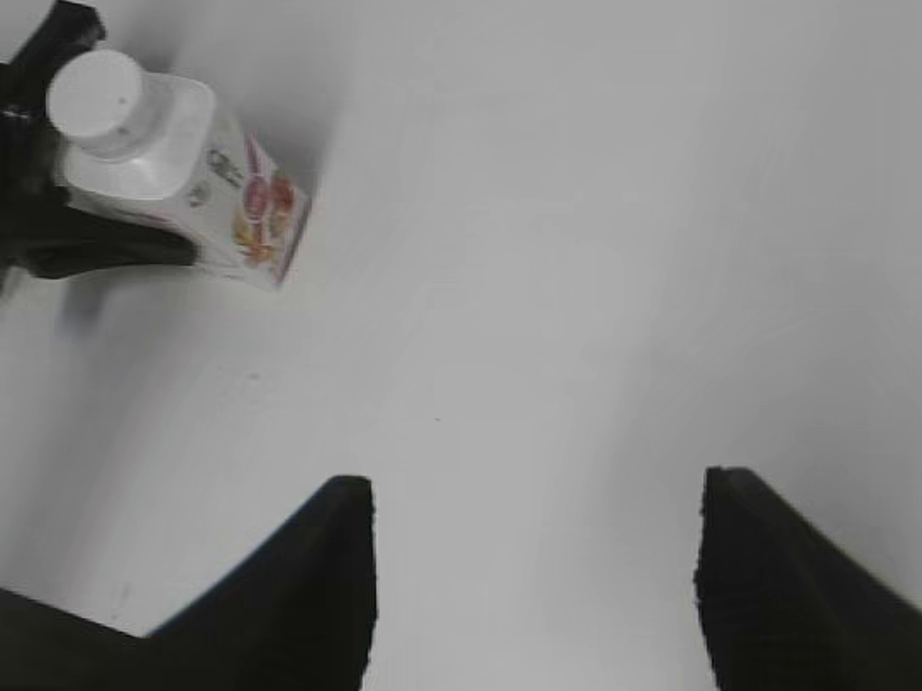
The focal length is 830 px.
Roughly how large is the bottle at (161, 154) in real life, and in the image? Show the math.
Actual size: about 12.5 cm
Edges: (48, 96), (301, 226)
Apparent size = sqrt((301 - 48)^2 + (226 - 96)^2) = 284 px
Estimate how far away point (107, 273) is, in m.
0.43
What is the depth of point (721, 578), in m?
0.11
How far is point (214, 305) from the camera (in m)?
0.42
